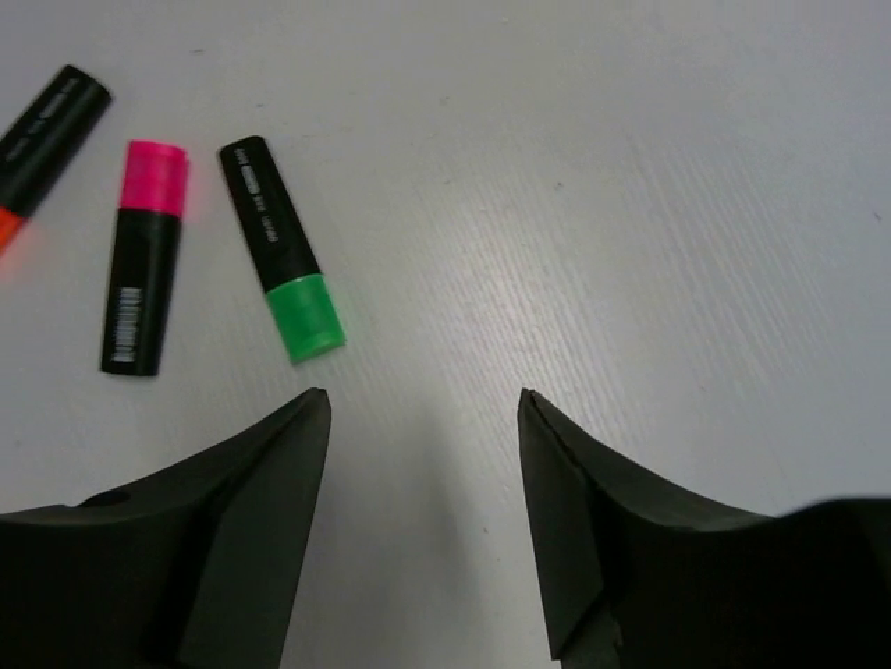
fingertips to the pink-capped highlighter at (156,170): 0.179m
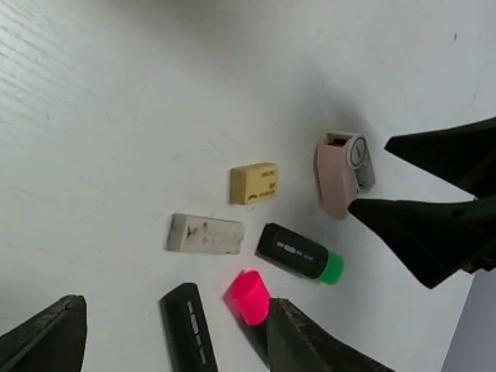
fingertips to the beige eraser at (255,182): 0.178m
